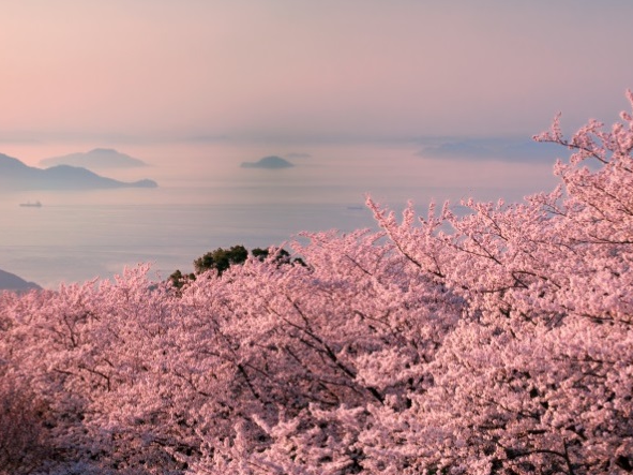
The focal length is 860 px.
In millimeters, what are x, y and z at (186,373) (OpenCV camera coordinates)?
(-2723, 2859, 18180)

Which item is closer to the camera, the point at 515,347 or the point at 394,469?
the point at 515,347

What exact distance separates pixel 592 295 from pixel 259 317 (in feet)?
27.1

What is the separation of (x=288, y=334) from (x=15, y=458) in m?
6.98

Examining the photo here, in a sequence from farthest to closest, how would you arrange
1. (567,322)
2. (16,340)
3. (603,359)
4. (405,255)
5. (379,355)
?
1. (16,340)
2. (405,255)
3. (379,355)
4. (567,322)
5. (603,359)

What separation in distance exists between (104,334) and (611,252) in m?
12.4

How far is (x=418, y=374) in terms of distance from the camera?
1542cm

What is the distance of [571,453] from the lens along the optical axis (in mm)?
12854

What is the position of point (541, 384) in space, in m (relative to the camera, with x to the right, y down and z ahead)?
(3.13, 2.04, 11.99)

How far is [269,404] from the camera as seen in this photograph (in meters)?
18.8

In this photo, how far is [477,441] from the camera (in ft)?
42.1

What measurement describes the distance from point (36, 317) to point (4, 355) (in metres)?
2.05

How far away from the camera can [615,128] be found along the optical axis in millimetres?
15477

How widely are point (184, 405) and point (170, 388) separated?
0.51 m

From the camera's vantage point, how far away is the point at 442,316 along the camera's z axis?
52.2ft

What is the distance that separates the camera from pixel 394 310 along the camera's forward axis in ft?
54.6

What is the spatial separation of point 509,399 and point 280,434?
509 centimetres

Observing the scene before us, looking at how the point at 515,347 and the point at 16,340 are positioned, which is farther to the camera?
the point at 16,340

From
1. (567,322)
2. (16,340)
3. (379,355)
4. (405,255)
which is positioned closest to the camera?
(567,322)

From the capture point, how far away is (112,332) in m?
21.7

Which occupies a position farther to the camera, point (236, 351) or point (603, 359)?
point (236, 351)

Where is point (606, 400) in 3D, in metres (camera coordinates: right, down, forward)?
(4.36, 2.44, 12.91)

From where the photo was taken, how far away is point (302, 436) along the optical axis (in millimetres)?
15398
